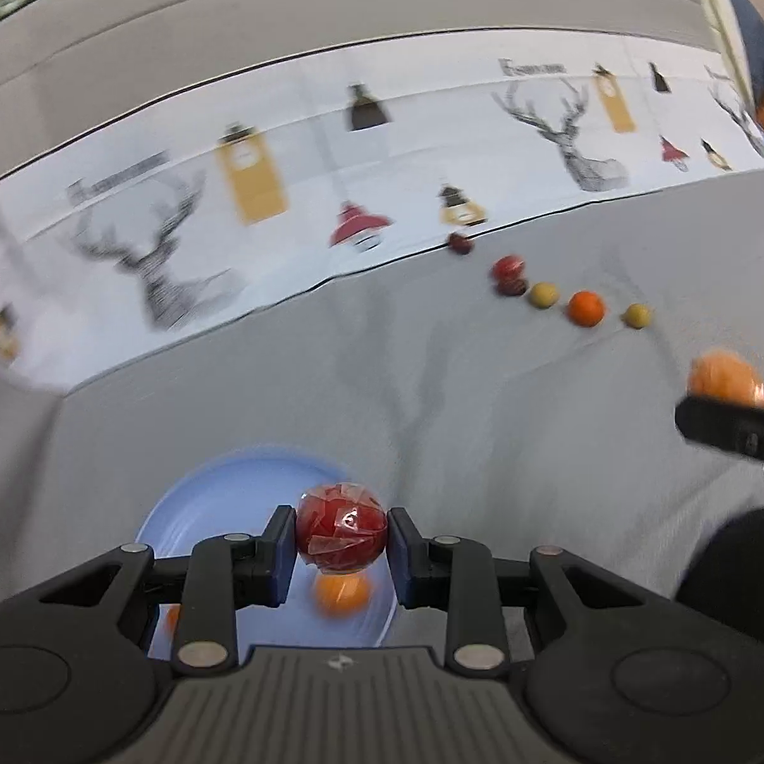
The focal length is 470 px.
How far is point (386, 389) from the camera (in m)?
0.424
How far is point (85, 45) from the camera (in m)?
0.393
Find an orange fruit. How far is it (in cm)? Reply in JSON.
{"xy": [337, 594], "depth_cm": 28.7}
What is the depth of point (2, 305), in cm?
44.2
